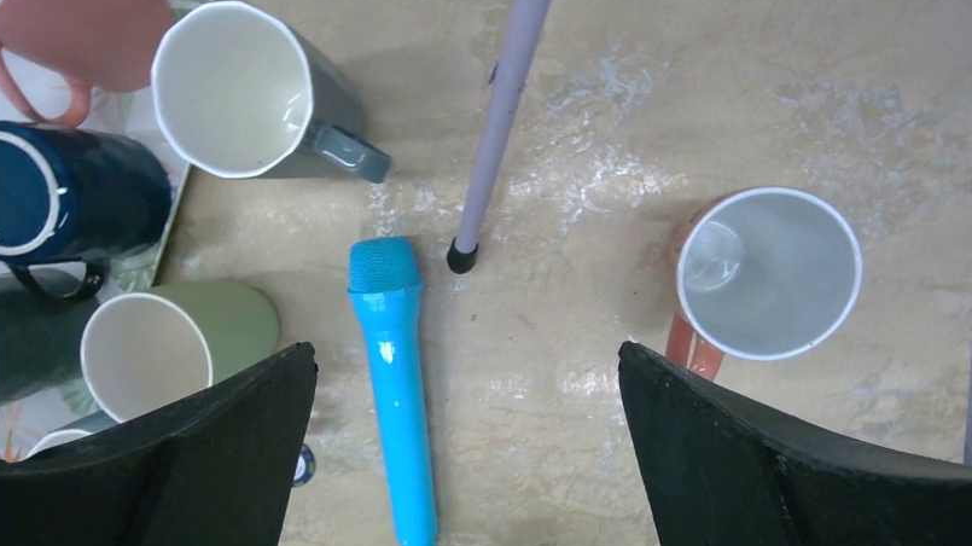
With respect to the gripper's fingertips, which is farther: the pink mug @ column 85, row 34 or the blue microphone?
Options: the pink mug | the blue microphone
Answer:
the pink mug
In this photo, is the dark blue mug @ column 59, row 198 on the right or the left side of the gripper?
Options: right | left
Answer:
left
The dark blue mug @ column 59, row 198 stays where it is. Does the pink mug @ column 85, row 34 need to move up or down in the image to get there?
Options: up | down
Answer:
down
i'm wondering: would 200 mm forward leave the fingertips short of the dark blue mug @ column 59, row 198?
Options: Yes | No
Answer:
No
